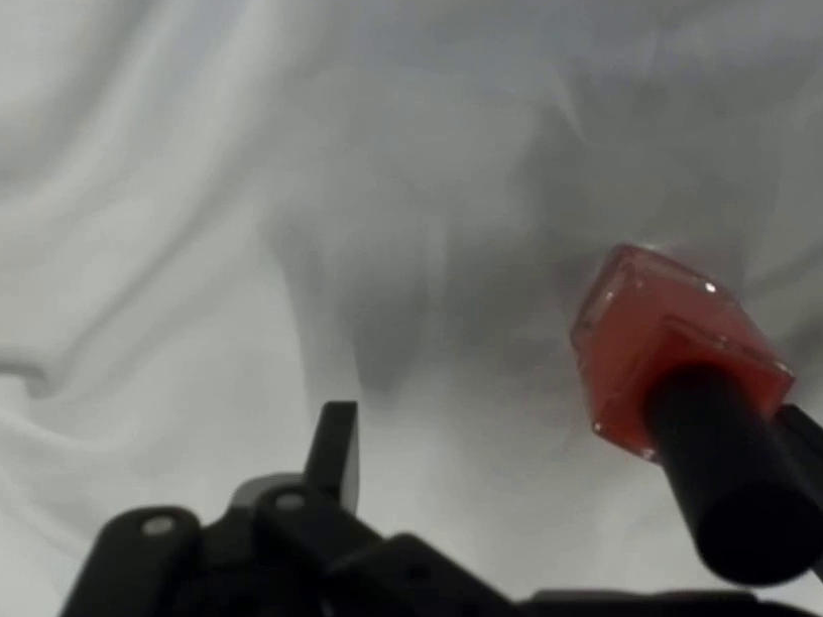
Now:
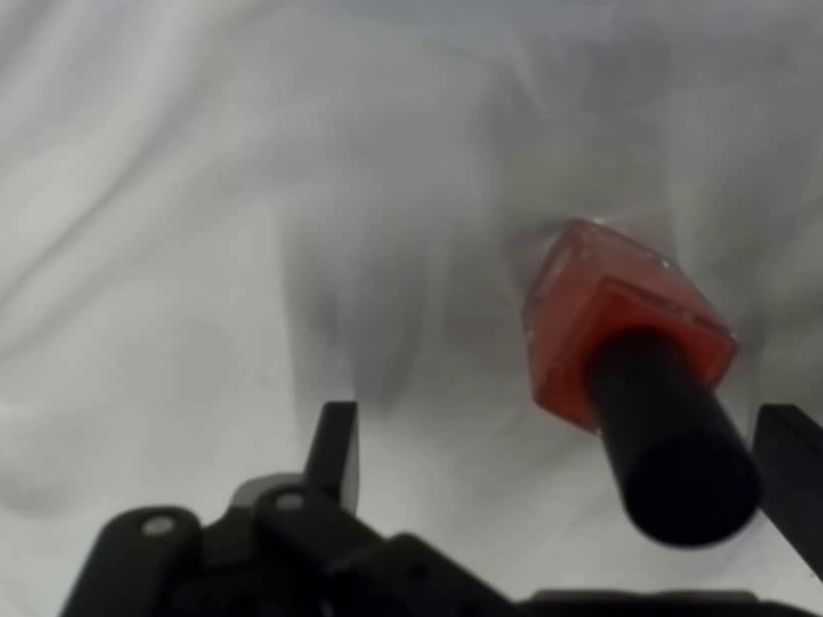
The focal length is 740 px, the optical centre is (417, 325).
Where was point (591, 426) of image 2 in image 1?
[645, 455]
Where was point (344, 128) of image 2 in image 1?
[394, 171]
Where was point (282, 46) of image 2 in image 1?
[332, 98]
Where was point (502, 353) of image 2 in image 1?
[554, 375]
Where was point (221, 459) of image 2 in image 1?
hidden
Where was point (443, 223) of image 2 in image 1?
[492, 255]
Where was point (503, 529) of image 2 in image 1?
[561, 540]
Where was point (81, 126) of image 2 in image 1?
[143, 183]
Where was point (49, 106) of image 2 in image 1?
[113, 166]
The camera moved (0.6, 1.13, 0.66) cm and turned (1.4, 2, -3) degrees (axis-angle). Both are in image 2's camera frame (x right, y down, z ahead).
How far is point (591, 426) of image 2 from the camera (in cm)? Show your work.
Same point in image 1: (645, 455)
Lens distortion: small
Without the rotation = (645, 455) rotated by (-1.4, -2, 3) degrees = (611, 483)
Disparity in y = 483 - 426 = 57 px
Pixels from centre = 483 - 325 = 158 px
Depth = (focal length · move down - pixels from centre · move ahead) / disparity = (740 · 1.13 - 158 · 0.66) / 57 = (836.2 - 104.28) / 57 = 731.92 / 57 = 12.8 cm
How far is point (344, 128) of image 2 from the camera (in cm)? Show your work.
Same point in image 1: (394, 171)
Lens distortion: small
Without the rotation = (394, 171) rotated by (-1.4, -2, 3) degrees = (376, 188)
Disparity in y = 188 - 128 = 60 px
Pixels from centre = 188 - 325 = -137 px
Depth = (focal length · move down - pixels from centre · move ahead) / disparity = (740 · 1.13 - (-137) · 0.66) / 60 = (836.2 - (-90.42)) / 60 = 926.62 / 60 = 15.4 cm
